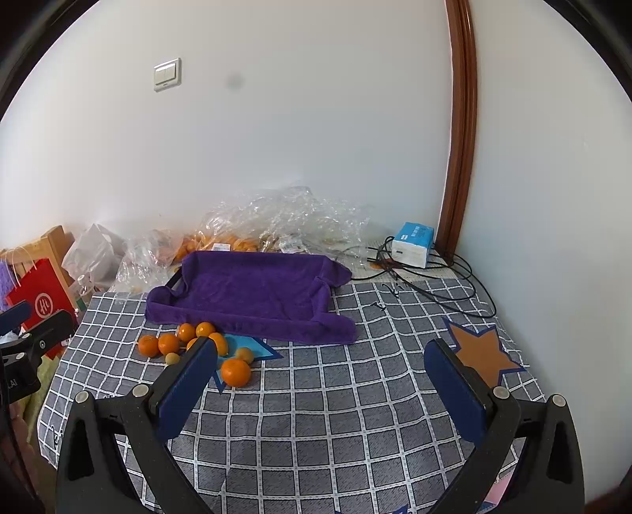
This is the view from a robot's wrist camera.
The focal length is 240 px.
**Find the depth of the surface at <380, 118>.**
Around 52.4 cm

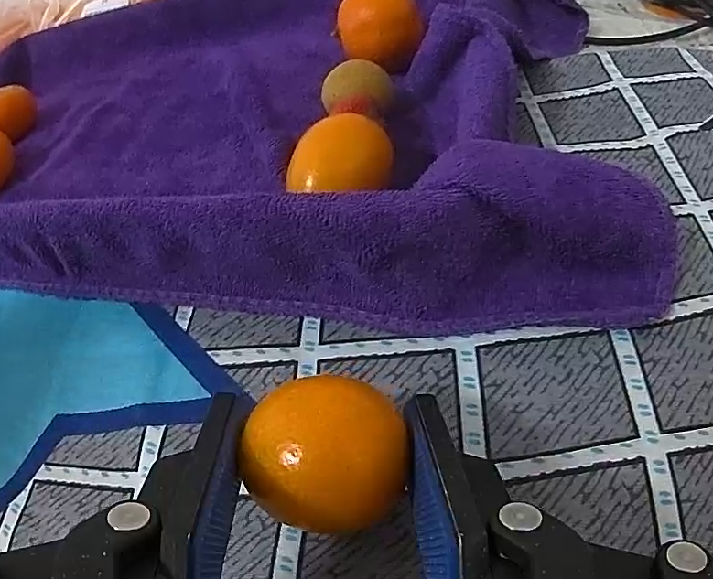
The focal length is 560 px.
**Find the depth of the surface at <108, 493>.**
Around 13.4 cm

